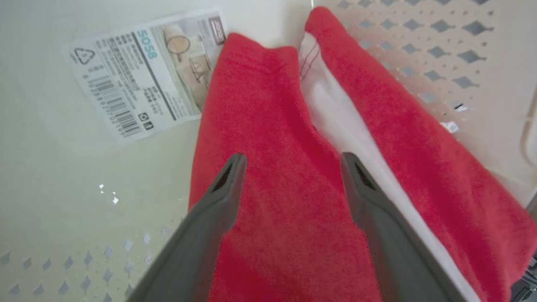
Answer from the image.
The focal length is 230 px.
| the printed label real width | 7.7 centimetres. |
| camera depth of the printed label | 13.7 centimetres. |
